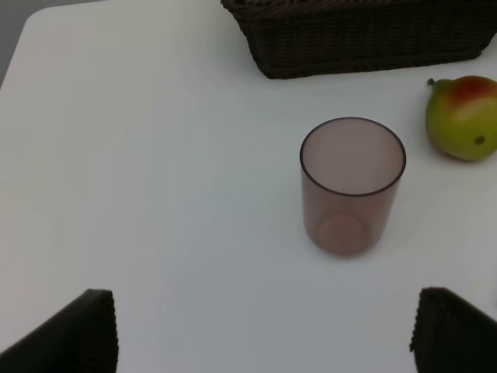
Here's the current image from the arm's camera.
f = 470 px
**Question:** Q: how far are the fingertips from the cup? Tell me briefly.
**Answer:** Right now, the cup is 9 in from the gripper tips.

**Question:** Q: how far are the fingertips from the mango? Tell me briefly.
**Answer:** Right now, the mango is 11 in from the gripper tips.

